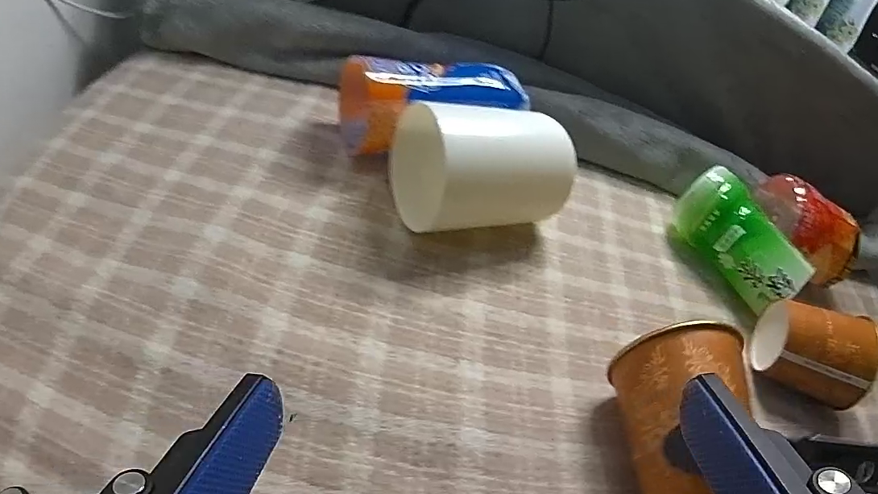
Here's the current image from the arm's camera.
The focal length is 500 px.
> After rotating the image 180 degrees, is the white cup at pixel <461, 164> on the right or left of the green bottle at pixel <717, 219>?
right
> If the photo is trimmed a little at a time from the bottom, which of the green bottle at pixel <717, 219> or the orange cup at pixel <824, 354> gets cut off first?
the orange cup
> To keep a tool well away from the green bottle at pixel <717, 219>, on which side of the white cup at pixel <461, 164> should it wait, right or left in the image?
left
